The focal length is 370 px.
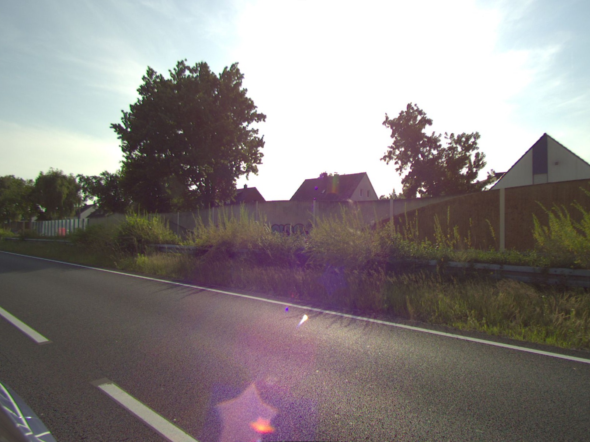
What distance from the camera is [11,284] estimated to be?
33.6 ft

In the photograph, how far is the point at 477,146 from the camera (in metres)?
22.2

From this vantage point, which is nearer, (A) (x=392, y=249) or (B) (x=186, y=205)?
(A) (x=392, y=249)

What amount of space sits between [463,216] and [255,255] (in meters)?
12.7

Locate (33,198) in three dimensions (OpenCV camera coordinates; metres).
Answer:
(-55.36, -4.68, 79.35)

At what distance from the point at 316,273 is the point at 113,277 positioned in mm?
6431

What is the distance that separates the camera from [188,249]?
14.0 m

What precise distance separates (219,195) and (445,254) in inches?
1440

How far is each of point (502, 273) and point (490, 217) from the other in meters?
12.9

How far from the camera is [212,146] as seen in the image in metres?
37.0

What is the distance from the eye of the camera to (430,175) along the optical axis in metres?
21.3

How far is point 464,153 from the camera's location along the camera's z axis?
22.2 m

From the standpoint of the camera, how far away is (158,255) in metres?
14.9

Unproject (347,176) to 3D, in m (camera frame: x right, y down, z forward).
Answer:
(7.89, -6.50, 54.76)

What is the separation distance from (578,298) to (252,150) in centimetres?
4549

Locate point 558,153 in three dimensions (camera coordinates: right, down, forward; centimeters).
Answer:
(2401, -597, 3287)

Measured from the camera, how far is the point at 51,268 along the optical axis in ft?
46.6

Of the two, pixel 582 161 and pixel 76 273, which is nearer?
pixel 76 273

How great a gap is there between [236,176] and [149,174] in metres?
9.48

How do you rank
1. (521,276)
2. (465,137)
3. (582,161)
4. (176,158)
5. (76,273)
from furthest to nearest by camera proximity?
(176,158) > (582,161) > (465,137) > (76,273) > (521,276)

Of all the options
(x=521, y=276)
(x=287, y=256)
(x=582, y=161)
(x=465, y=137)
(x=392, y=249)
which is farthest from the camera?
(x=582, y=161)

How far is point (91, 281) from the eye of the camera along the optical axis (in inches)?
419

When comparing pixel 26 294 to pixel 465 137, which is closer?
pixel 26 294
